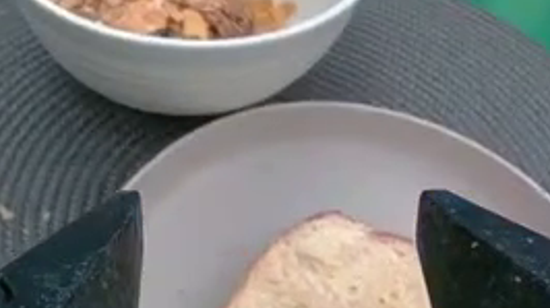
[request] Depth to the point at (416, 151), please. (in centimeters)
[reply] 27.4 cm.
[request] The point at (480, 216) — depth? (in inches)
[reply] 3.8 in.
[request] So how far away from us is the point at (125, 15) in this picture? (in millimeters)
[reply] 264 mm.
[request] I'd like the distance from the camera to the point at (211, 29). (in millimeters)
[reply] 281 mm.
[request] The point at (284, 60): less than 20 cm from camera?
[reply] No.
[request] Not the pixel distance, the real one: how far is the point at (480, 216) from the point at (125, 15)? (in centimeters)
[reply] 20.0 cm.
